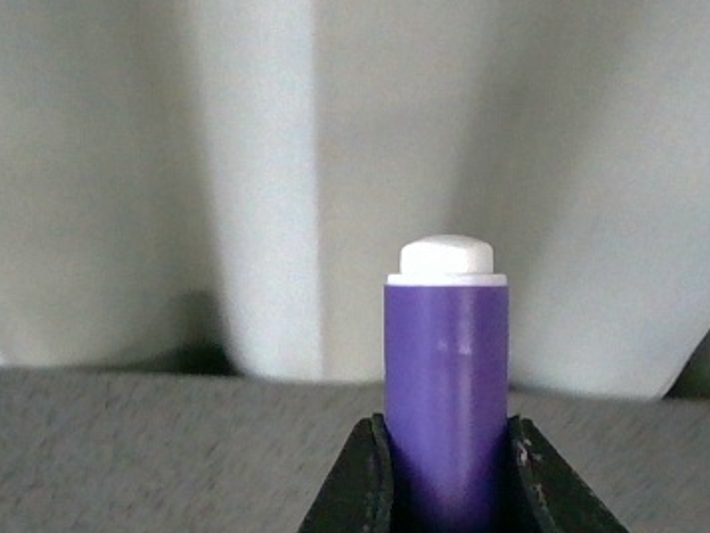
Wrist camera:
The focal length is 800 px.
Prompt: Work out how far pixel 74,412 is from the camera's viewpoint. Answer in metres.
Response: 0.384 m

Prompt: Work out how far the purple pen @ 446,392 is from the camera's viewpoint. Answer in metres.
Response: 0.089 m

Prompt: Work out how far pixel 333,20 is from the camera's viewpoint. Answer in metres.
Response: 0.226 m

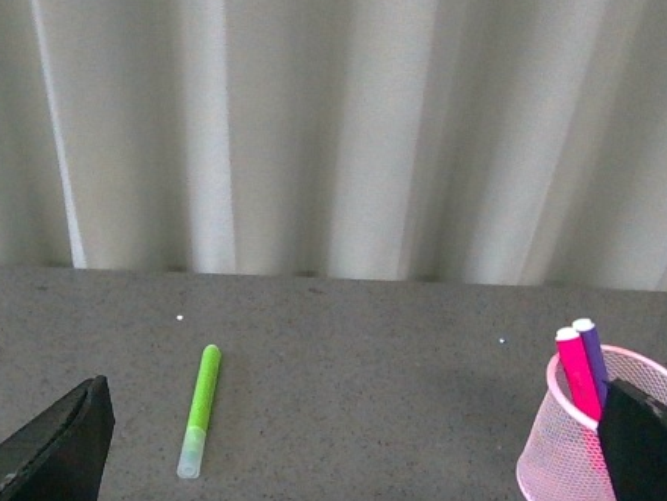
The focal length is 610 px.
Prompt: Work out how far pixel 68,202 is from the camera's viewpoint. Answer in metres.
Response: 0.595 m

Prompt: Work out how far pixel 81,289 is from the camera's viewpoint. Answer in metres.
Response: 0.607 m

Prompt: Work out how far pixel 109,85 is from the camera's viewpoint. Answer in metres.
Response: 0.554 m

